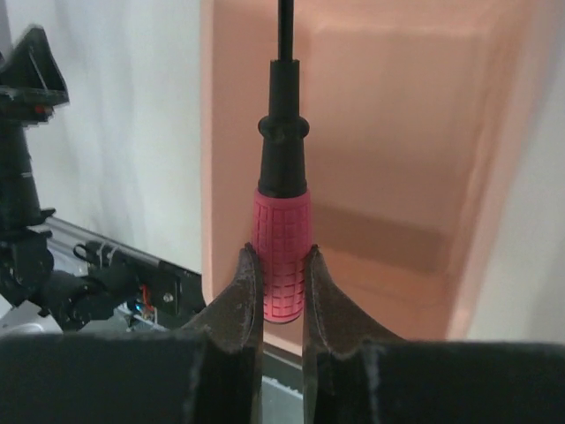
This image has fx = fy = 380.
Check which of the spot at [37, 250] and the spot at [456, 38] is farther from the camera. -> the spot at [37, 250]
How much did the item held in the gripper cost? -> Can't tell from the photo
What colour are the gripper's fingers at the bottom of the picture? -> Black
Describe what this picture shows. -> A black gripper holds a long black object with a pinkish-red textured end above an orange-pink bin on a pale surface, with black robotic equipment off to the left.
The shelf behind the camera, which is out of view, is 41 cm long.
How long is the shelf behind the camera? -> 41 cm
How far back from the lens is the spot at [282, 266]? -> 12.9 cm
